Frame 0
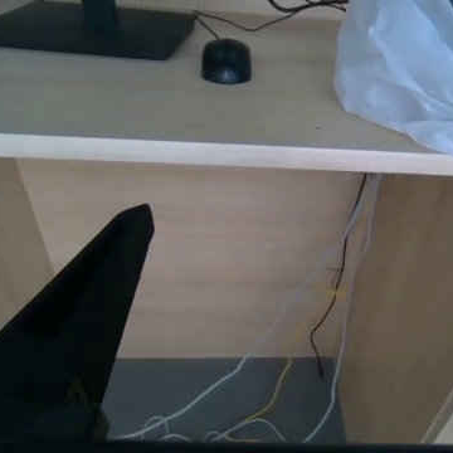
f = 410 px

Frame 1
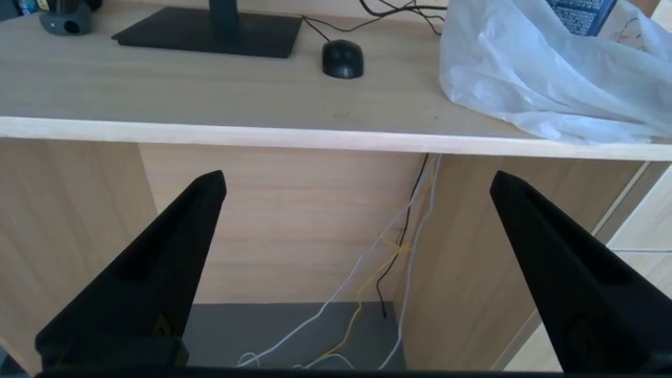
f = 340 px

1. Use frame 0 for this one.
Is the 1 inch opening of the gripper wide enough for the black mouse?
Nope
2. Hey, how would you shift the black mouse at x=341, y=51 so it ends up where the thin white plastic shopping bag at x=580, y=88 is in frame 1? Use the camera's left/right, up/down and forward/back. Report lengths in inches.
Right by 8 inches, down by 3 inches, back by 4 inches
